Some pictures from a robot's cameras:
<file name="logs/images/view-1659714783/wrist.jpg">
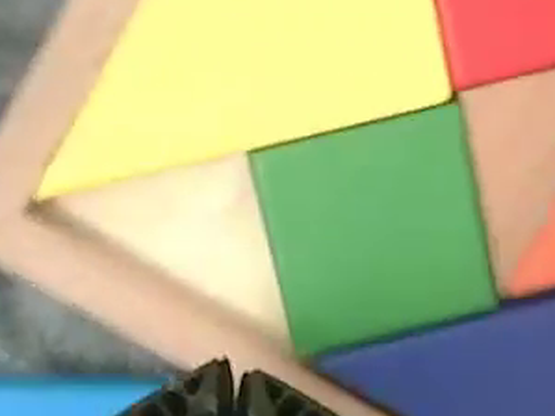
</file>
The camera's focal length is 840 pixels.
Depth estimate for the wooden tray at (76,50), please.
14.0cm.
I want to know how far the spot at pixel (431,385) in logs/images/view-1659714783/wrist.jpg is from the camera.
15.2cm.
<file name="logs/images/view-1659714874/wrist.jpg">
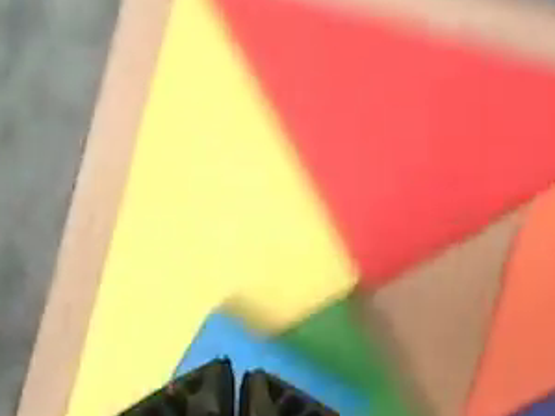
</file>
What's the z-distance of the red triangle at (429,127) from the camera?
17.4cm.
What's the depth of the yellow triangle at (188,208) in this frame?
17.5cm.
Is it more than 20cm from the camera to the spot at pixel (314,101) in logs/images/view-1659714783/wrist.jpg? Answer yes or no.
No.
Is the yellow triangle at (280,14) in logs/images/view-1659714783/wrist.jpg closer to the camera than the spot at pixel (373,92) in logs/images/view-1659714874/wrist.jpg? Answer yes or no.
Yes.
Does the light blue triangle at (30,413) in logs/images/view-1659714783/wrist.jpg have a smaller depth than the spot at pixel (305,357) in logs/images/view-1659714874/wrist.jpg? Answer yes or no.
Yes.
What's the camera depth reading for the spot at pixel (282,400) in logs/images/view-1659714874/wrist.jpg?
11.8cm.
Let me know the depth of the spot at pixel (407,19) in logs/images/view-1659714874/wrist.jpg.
17.5cm.
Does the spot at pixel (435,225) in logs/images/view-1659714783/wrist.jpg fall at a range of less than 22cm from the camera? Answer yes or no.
Yes.
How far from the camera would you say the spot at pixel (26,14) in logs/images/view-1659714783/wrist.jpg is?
14.4cm.
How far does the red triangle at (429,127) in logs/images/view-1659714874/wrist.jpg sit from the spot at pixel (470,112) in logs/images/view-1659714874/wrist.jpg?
0.9cm.
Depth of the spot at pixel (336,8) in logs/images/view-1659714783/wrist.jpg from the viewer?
14.2cm.
